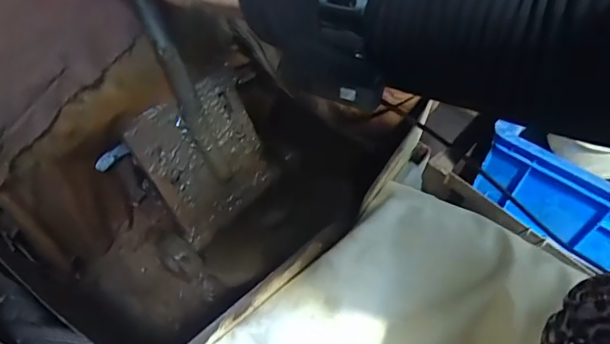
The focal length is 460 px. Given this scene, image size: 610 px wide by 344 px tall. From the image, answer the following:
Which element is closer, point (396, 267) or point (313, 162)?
point (396, 267)

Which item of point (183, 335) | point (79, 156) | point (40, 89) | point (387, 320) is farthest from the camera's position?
point (183, 335)

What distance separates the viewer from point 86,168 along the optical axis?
0.512 m

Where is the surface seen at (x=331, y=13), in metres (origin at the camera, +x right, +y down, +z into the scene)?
(0.018, -0.106, 0.309)

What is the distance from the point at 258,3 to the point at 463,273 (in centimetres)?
31.7

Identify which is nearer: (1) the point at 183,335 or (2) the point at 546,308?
(2) the point at 546,308

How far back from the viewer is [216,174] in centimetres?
57.8

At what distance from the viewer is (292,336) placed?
1.321 ft

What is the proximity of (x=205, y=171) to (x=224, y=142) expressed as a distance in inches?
1.75

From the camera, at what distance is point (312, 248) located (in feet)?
1.469

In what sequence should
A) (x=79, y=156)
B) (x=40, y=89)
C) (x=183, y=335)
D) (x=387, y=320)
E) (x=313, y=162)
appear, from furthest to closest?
(x=313, y=162), (x=183, y=335), (x=79, y=156), (x=387, y=320), (x=40, y=89)

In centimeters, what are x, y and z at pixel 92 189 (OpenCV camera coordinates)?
(-24.7, 2.0, 53.6)

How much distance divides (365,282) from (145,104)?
0.297m

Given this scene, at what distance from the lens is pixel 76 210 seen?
52.2 cm

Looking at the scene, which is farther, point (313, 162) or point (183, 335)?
point (313, 162)

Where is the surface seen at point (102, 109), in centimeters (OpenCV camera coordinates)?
(-20.0, -6.2, 45.6)

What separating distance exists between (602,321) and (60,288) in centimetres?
53.2

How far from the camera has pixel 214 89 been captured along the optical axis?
1.820 ft

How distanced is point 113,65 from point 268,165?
253mm

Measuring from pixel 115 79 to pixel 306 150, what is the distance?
31.0 cm

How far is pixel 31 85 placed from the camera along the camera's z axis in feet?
1.281

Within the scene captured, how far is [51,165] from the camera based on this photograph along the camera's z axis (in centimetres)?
44.1

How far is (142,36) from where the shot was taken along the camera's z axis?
1.493ft
